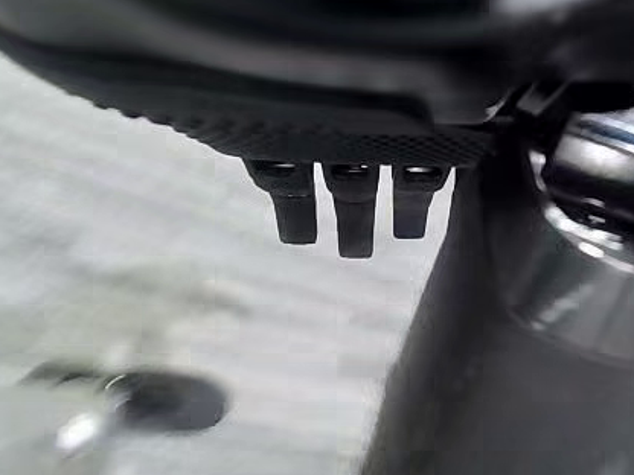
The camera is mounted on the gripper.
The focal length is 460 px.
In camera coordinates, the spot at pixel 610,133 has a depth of 2.4 inches.
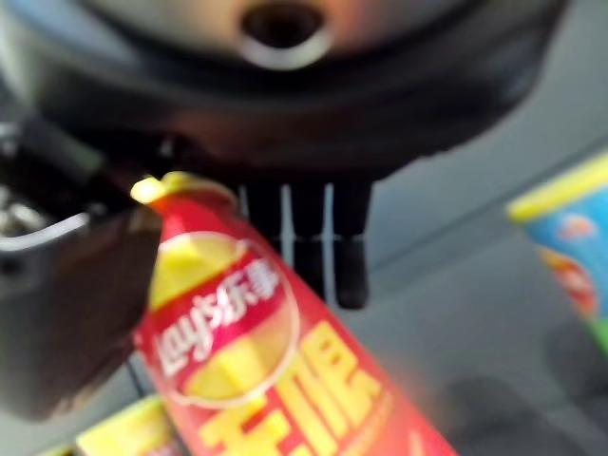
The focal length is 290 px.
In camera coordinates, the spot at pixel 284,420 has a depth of 3.0 inches.
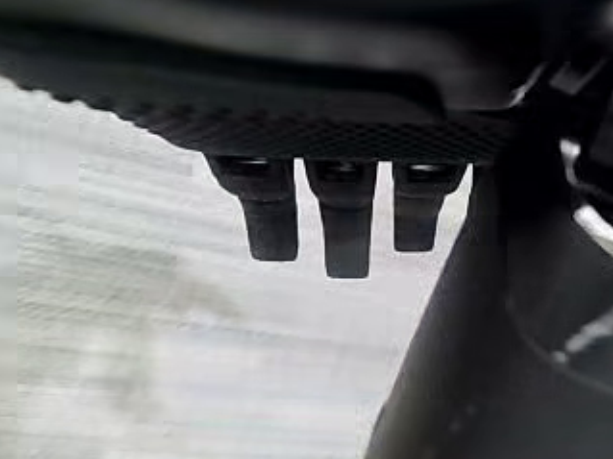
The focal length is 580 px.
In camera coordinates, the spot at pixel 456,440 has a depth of 2.7 inches.
